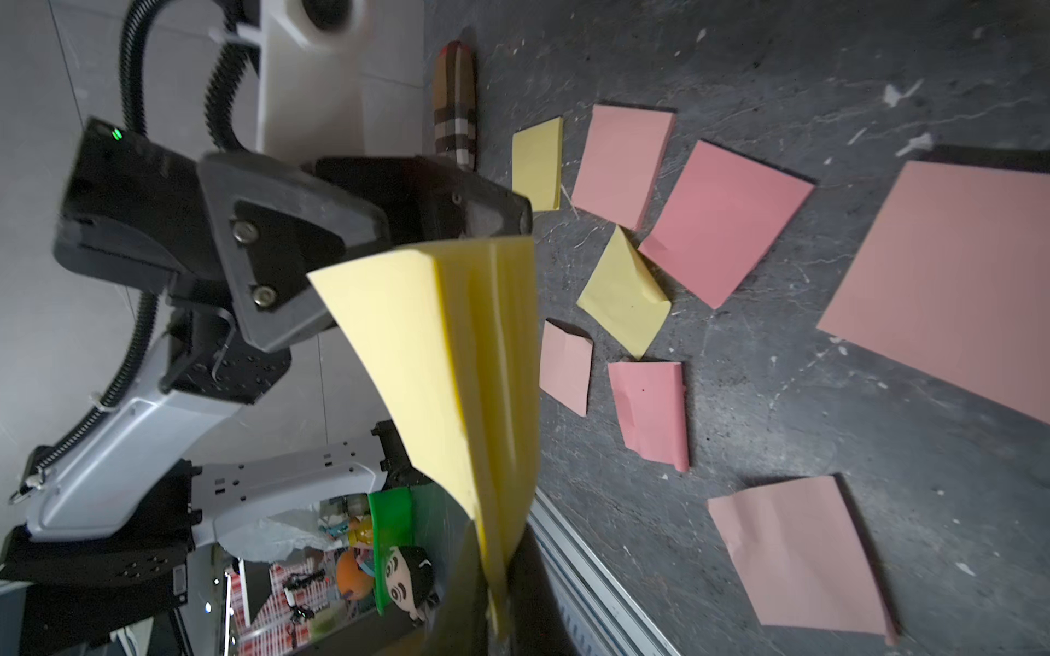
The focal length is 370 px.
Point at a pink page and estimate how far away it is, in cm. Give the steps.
Location: (734, 201)
Edges: (675, 186), (767, 250)
Apparent size = √((767 − 675)² + (250 − 186)²) = 112 px
Real size ≈ 7.3 cm
Depth = focal length × real size / apparent size = 370 × 7.3 / 112 = 24.1 cm
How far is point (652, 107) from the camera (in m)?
0.271
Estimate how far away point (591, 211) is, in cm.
32.6
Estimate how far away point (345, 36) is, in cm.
14.3
